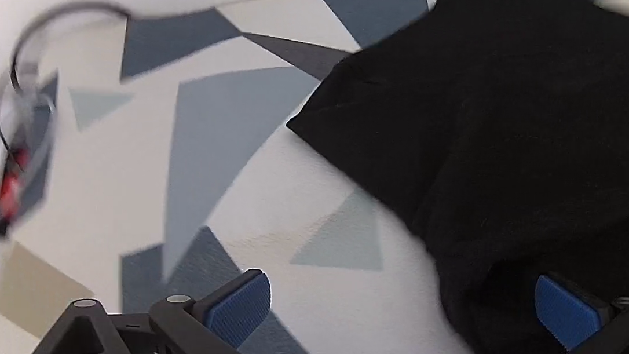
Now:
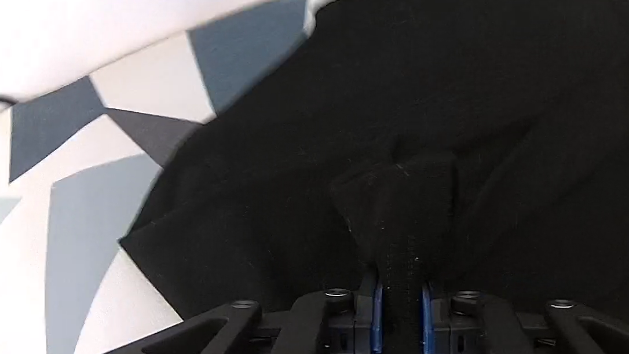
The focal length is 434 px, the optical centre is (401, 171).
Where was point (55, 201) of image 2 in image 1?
[184, 96]
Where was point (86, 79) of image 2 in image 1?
[213, 10]
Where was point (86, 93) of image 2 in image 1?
[215, 20]
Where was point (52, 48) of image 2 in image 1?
out of view
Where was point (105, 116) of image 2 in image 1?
[242, 37]
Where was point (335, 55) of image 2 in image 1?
[462, 22]
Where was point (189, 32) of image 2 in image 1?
out of view
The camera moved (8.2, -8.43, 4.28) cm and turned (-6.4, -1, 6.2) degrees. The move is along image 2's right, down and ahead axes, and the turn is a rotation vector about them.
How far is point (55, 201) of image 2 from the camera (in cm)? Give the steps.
In image 1: (184, 96)
Lens distortion: too large to triangulate
Depth ≈ 21.9 cm
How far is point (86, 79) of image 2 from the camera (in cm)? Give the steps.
In image 1: (213, 10)
Lens distortion: too large to triangulate
Depth ≈ 28.1 cm
